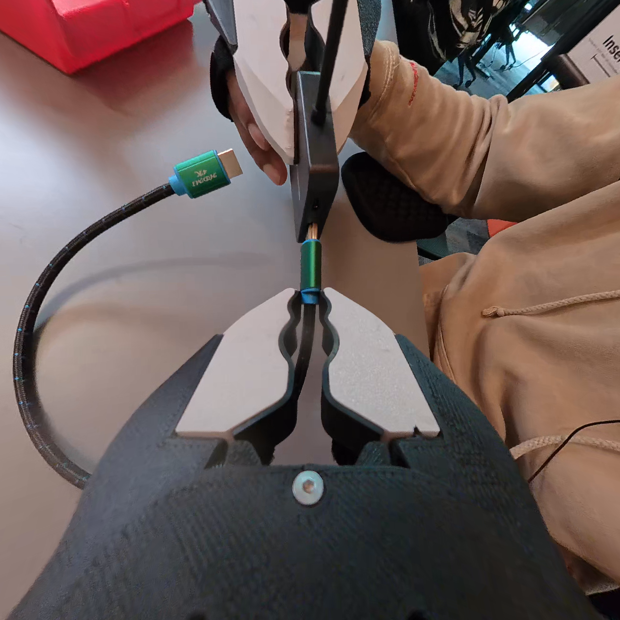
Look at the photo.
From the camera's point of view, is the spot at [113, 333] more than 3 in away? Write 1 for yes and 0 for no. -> 1
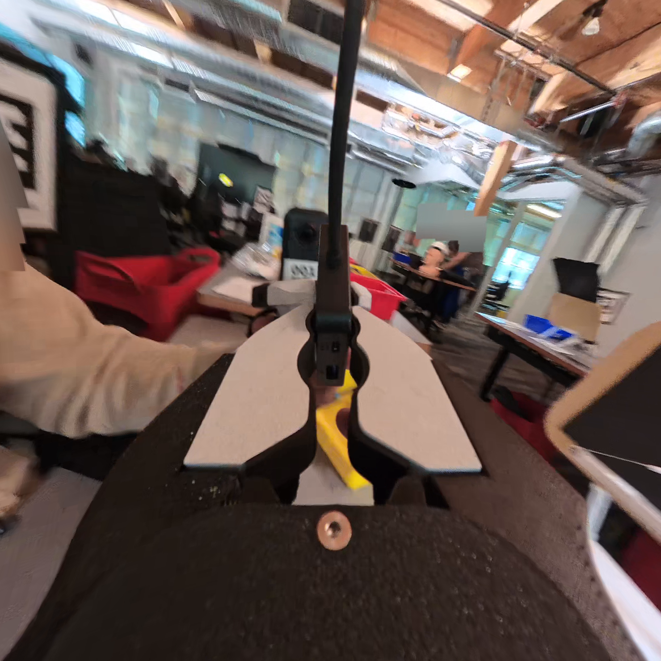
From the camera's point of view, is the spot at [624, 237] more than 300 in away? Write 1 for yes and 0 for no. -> 0
